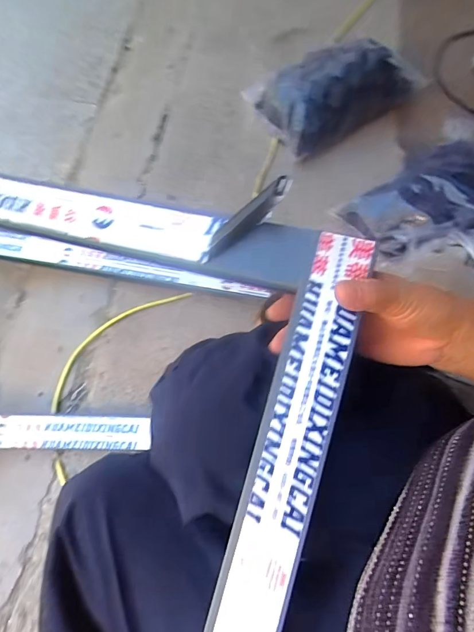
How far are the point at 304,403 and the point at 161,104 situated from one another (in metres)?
1.028

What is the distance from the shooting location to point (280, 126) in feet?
3.067

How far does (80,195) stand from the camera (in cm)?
35.8

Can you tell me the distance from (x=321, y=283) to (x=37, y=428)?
63.3cm

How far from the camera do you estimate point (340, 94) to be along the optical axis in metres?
0.917

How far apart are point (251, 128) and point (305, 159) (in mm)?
198

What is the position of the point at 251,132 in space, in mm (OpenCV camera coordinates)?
(38, -483, 1015)

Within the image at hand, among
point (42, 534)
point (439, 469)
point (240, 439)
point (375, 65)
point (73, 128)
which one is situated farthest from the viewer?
point (73, 128)

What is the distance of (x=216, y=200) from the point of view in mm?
953

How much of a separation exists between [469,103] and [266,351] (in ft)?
4.008

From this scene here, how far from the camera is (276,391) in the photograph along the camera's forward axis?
28.3cm

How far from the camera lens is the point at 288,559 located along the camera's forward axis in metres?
0.262

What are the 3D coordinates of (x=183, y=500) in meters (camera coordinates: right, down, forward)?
(-0.043, 0.149, 0.311)

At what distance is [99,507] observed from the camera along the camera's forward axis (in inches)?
13.57

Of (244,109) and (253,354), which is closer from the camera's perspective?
(253,354)

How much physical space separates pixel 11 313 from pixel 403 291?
88.8 centimetres

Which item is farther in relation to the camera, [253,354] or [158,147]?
[158,147]

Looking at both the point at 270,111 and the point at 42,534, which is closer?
the point at 42,534

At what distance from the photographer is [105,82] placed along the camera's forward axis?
1.195 meters

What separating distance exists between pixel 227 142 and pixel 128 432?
73.5cm

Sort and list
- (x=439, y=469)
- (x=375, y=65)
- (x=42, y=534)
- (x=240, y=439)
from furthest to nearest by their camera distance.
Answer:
(x=375, y=65) → (x=42, y=534) → (x=240, y=439) → (x=439, y=469)

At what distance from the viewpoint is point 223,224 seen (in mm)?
311

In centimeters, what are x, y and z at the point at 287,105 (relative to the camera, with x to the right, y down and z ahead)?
(11.7, -48.8, 89.5)
